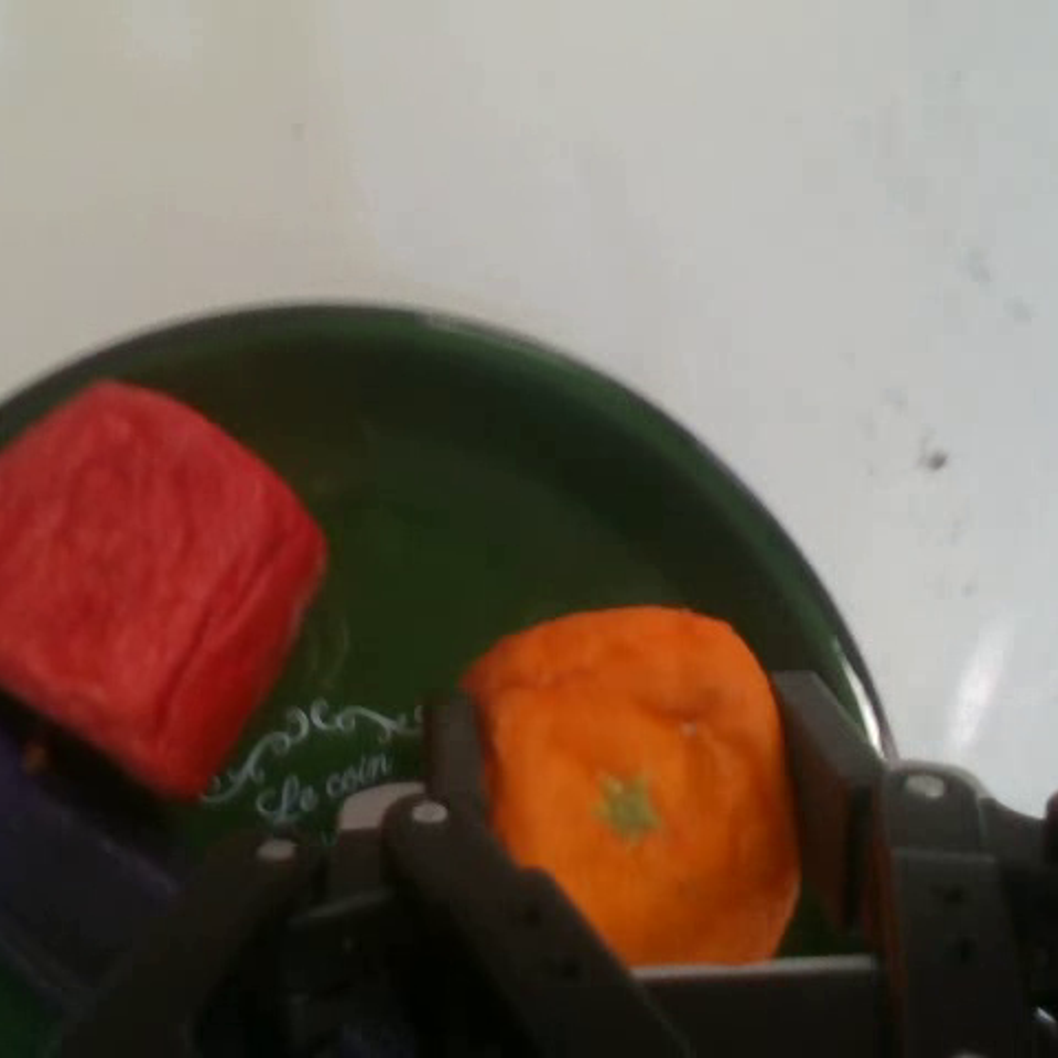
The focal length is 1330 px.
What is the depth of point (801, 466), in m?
0.296
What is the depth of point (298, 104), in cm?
32.1
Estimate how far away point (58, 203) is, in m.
0.316
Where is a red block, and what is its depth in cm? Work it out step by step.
Position in the image: (122, 571)
Opposite edges: (36, 707), (220, 430)
Size in pixels = sqrt((220 - 36)^2 + (707 - 430)^2) = 333 px
True size: about 5.8 cm
Depth = focal length * true size / size in pixels = 1330 * 5.8 / 333 = 23.2 cm
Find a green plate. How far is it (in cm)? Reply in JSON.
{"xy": [494, 490], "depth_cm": 28.6}
